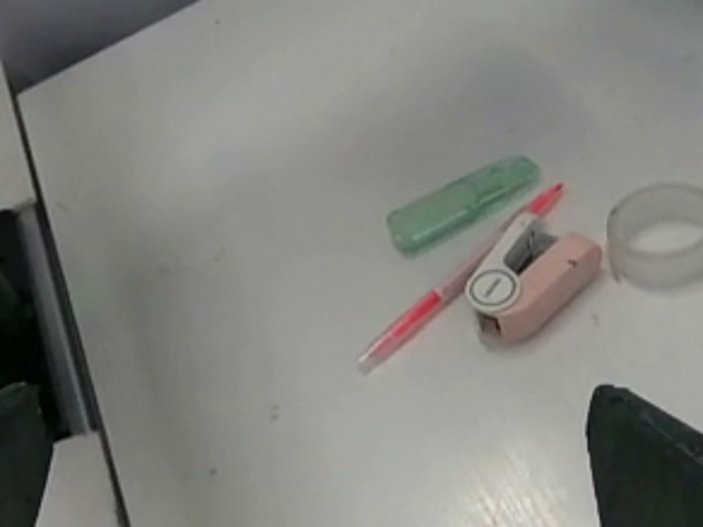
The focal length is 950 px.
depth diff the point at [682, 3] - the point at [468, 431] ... 14.4 centimeters
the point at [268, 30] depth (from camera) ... 68.0 centimeters
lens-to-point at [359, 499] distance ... 41.6 centimeters
